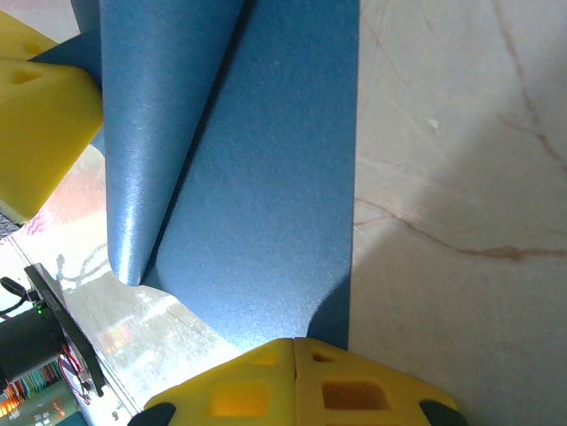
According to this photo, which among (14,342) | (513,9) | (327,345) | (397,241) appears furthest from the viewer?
(14,342)

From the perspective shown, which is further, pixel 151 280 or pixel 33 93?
pixel 151 280

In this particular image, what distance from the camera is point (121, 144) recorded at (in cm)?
9.0

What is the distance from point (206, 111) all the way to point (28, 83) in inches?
1.71

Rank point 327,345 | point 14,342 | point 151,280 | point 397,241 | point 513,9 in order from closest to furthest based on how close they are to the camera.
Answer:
point 513,9
point 397,241
point 327,345
point 151,280
point 14,342

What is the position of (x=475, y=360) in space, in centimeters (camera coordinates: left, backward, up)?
(-2.9, -5.8, -2.2)

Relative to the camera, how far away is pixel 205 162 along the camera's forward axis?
3.64 inches

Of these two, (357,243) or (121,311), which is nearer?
(357,243)

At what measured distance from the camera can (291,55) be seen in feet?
0.20

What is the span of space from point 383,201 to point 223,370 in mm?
44

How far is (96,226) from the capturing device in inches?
7.52

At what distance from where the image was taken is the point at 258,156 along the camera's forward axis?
78mm

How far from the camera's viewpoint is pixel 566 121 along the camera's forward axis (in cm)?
4.0

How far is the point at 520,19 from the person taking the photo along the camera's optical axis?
0.129 feet

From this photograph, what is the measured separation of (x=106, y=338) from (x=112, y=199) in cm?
21.9

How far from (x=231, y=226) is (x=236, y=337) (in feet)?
0.13

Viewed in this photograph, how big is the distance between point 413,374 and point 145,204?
7.7cm

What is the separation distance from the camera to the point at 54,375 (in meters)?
0.71

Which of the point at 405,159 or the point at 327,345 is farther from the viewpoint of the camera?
the point at 327,345

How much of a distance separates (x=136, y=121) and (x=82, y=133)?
3.1 cm

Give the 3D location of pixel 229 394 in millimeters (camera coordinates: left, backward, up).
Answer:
(10, -72, -33)

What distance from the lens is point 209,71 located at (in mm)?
72

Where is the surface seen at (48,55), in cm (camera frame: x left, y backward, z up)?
(5.9, -9.9, 4.0)
